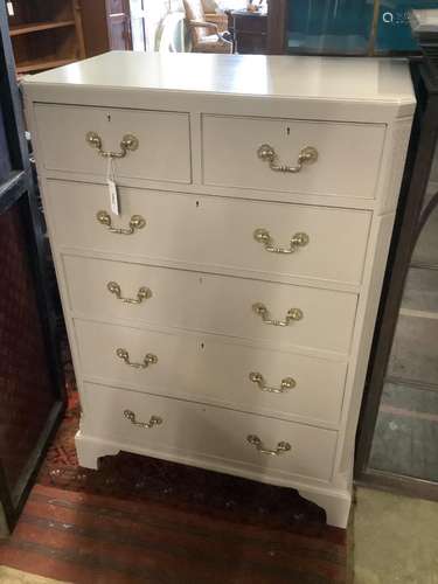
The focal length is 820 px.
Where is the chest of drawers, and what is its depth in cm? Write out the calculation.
Pixel: (224, 252)
Edges: (203, 56), (249, 477)
Size in the image = sqrt((249 - 203)**2 + (477 - 56)**2) = 424 px
True size ~ 95.4 cm
Depth = focal length * true size / size in the image = 820 * 95.4 / 424 = 184.5 cm
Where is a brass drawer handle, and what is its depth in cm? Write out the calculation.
Pixel: (284, 168)
Edges: (258, 157), (317, 159)
Size in the image = sqrt((317 - 258)**2 + (159 - 157)**2) = 59 px
True size ~ 12.0 cm
Depth = focal length * true size / size in the image = 820 * 12.0 / 59 = 166.8 cm
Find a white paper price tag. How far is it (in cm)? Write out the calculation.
Pixel: (112, 188)
Edges: (109, 158), (116, 214)
Size in the image = sqrt((116 - 109)**2 + (214 - 158)**2) = 56 px
True size ~ 12.5 cm
Depth = focal length * true size / size in the image = 820 * 12.5 / 56 = 183.0 cm
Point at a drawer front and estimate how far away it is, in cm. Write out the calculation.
Pixel: (215, 230)
Edges: (51, 211), (365, 249)
Size in the image = sqrt((365 - 51)**2 + (249 - 211)**2) = 316 px
True size ~ 69.9 cm
Depth = focal length * true size / size in the image = 820 * 69.9 / 316 = 181.4 cm
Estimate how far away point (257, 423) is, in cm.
206.3
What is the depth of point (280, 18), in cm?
203.7
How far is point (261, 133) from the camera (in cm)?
167.5
